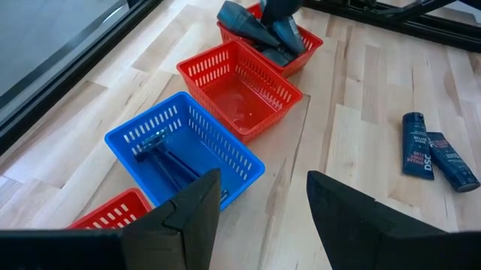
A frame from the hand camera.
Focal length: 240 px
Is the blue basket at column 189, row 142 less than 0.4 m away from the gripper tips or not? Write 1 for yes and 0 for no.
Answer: 1
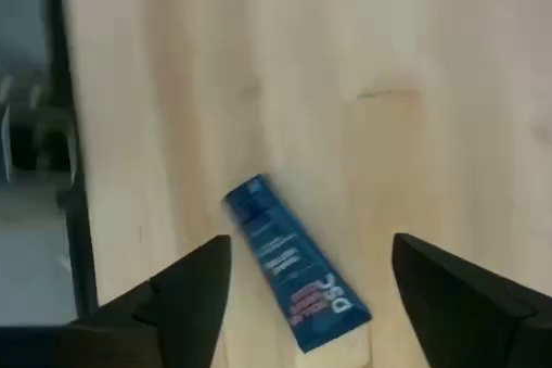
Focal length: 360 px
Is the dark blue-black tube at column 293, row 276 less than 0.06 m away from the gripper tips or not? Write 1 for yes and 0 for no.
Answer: 0
